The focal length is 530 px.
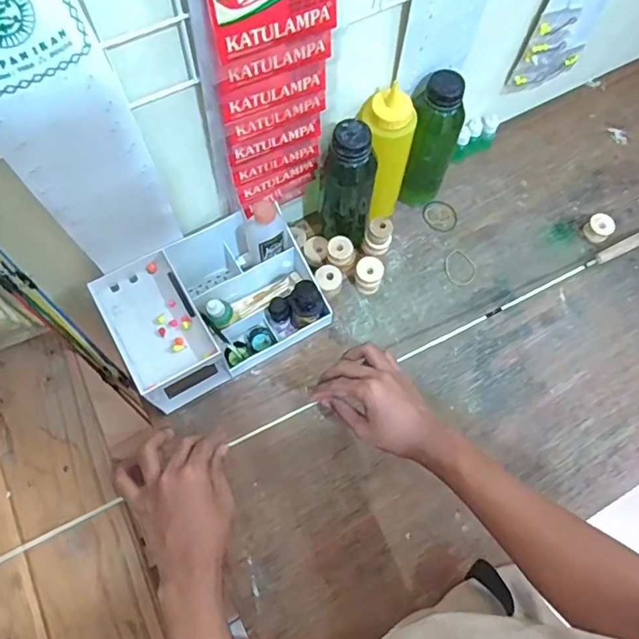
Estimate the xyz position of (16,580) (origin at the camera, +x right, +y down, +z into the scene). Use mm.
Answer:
(-273, 235, 474)

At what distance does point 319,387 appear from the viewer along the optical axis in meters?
0.549

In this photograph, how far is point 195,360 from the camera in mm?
557

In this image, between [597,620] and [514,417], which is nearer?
[597,620]

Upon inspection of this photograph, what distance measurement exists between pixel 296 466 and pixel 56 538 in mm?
245

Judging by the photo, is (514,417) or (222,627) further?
(514,417)

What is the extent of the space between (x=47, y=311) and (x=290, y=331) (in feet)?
0.864

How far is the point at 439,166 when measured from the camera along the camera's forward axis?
2.217ft

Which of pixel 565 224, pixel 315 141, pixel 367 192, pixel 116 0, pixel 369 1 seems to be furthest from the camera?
pixel 565 224

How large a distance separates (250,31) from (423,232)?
387 millimetres

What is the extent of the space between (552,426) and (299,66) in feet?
1.597

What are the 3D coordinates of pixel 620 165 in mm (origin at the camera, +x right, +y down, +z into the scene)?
(434, -223, 759)

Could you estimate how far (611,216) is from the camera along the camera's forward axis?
711 mm

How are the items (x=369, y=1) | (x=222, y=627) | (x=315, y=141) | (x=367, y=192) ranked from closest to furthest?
(x=222, y=627) → (x=369, y=1) → (x=315, y=141) → (x=367, y=192)

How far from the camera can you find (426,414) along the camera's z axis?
511 millimetres

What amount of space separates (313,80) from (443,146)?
23.0 centimetres

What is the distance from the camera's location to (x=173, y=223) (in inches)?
21.74

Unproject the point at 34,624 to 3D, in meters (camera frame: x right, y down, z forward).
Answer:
(-0.251, 0.269, 0.463)

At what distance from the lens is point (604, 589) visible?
0.378 m

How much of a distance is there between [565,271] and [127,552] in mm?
614

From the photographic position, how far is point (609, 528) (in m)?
1.323

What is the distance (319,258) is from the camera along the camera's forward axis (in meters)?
0.674

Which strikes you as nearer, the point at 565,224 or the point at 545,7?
the point at 545,7
